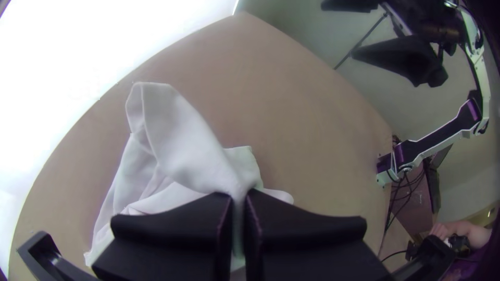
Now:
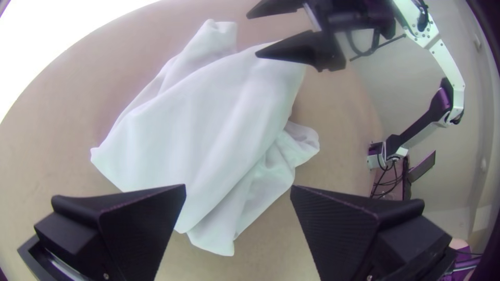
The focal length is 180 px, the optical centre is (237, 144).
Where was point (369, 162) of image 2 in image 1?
[380, 180]
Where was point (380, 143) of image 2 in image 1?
[389, 155]
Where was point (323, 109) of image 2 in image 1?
[307, 150]
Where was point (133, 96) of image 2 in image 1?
[102, 204]
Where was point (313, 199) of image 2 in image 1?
on the gripper
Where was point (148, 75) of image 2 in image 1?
[108, 182]
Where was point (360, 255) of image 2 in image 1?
on the gripper
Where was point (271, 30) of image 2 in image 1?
[226, 80]
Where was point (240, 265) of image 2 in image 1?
out of view
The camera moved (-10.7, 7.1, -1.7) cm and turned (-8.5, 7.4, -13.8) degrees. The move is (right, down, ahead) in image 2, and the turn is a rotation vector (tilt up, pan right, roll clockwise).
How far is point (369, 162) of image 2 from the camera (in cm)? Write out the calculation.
Match in image 1: (380, 180)
Lens distortion: too large to triangulate
Depth ≈ 47.5 cm
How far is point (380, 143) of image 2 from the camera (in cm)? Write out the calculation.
Match in image 1: (389, 155)
Lens distortion: too large to triangulate
Depth ≈ 46.1 cm
